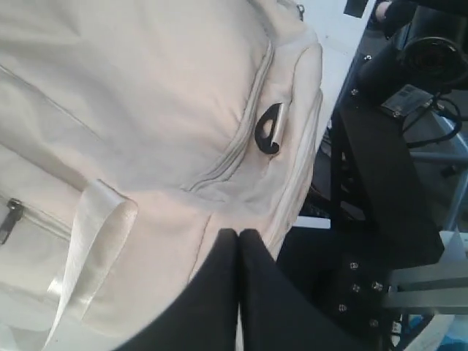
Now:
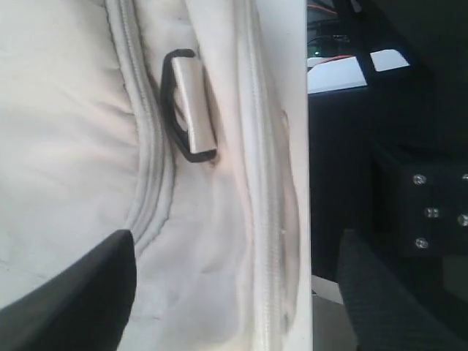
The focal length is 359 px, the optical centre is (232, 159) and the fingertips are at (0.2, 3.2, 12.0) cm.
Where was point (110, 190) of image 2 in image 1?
[203, 154]
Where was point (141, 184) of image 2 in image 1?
[223, 157]
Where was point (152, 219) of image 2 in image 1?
[221, 175]
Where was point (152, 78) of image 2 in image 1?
[256, 112]
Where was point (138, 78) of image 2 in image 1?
[252, 109]
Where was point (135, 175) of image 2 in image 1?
[222, 152]
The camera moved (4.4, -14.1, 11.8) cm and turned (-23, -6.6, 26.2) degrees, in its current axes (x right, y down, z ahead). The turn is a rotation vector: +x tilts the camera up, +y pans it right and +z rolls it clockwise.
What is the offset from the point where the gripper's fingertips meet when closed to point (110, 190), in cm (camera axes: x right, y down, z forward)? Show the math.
In image 1: (203, 154)
Lens distortion: small
With the camera's turn undone = (203, 154) rotated by (23, 6.6, -26.2) degrees = (209, 12)
Shift in y = 12 - 190 = -178 px
Pixels from centre = 12 - 159 = -147 px
Depth = (focal length × move down - pixels from centre × move ahead) / shift = (359 × (-14.1) - (-147) × 11.8) / (-178) = (-5061.9 - (-1734.6)) / (-178) = -3327.3 / (-178) = 18.7 cm
Right of the camera = (x - centre x) × depth / focal length = (110 - 232) × 18.7 / 359 = -6.4 cm
Down from the camera = (y - centre y) × depth / focal length = (190 - 159) × 18.7 / 359 = 1.6 cm
Offset = (right, down, depth) - fingertips = (-6.4, 1.6, 18.7) - (0.2, 3.2, 12.0) = (-6.6, -1.6, 6.7) cm
Between the fingers? no
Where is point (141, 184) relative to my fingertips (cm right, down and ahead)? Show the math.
In image 1: (223, 157)
Lens distortion: small
With the camera's turn undone = (223, 157) rotated by (23, 6.6, -26.2) degrees = (230, 4)
Shift in y = 4 - 184 = -180 px
Pixels from centre = 4 - 159 = -155 px
Depth = (focal length × move down - pixels from centre × move ahead) / shift = (359 × (-14.1) - (-155) × 11.8) / (-180) = (-5061.9 - (-1829)) / (-180) = -3232.9 / (-180) = 18.0 cm
Right of the camera = (x - centre x) × depth / focal length = (141 - 232) × 18.0 / 359 = -4.6 cm
Down from the camera = (y - centre y) × depth / focal length = (184 - 159) × 18.0 / 359 = 1.3 cm
Offset = (right, down, depth) - fingertips = (-4.6, 1.3, 18.0) - (0.2, 3.2, 12.0) = (-4.8, -1.9, 6.0) cm
Between the fingers? no
